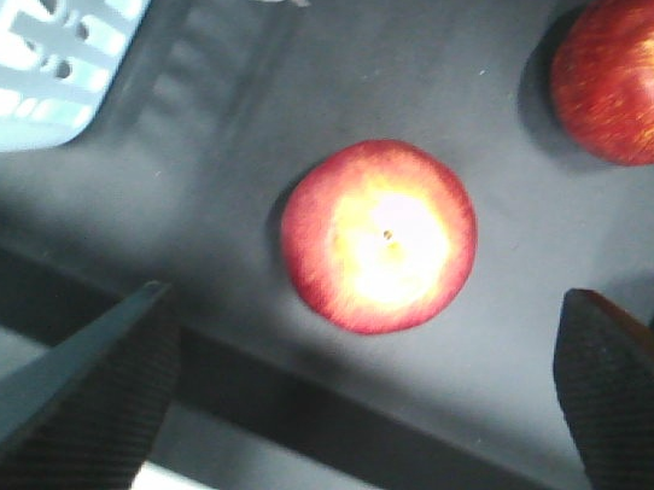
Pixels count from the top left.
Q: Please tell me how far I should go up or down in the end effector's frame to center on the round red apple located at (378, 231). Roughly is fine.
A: 3 cm down
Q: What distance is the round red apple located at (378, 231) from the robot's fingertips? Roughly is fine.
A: 10 cm
